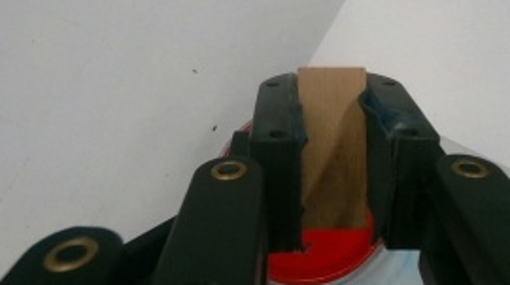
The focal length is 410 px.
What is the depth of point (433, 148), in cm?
8.4
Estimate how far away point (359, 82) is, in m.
0.10
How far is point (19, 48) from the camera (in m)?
0.21
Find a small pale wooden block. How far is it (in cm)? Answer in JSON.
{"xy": [329, 85], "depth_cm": 10.1}
